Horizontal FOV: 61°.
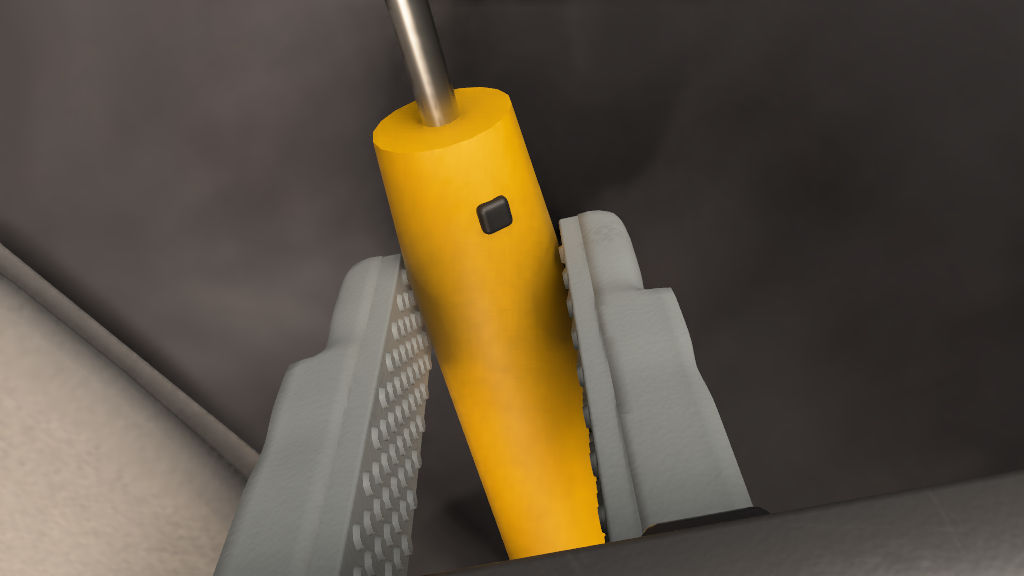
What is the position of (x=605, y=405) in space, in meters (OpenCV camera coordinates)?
(0.011, 0.014, 0.101)

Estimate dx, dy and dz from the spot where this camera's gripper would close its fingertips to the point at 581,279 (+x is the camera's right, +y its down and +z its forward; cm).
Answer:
(1.3, -0.1, -2.6)

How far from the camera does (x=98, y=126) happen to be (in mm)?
159

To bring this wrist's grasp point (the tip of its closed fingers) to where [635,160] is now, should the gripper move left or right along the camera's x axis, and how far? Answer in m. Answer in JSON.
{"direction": "right", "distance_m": 0.027}

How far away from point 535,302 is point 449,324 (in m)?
0.01

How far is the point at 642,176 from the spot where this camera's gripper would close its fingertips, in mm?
38

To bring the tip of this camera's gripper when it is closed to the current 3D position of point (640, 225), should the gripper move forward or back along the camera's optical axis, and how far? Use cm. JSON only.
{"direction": "forward", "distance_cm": 1.9}

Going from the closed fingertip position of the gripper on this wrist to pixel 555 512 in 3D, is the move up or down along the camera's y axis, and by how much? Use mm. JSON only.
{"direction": "down", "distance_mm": 43}

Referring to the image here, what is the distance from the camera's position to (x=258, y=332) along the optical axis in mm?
181

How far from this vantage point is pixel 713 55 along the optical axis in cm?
15.5

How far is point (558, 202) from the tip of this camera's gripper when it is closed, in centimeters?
2.6

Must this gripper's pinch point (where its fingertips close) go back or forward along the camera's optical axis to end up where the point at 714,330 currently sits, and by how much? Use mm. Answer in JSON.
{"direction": "forward", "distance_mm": 31}

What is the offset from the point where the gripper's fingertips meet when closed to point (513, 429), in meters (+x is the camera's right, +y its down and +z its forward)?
(0.004, 0.025, -0.001)

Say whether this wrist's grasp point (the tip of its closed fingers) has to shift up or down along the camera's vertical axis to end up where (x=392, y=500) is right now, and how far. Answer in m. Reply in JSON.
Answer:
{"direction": "down", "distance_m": 0.027}

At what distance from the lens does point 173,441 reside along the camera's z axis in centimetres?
17.9

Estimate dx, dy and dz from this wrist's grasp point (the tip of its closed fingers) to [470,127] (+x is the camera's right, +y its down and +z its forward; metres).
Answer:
(-0.003, -0.023, -0.025)

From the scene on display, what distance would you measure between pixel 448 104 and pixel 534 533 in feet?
0.28

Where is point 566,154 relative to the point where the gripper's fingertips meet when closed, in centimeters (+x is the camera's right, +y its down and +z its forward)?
(1.4, -2.4, 1.1)

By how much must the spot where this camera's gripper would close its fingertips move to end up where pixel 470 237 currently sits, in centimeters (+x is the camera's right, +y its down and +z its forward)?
(-0.3, -0.7, -2.2)
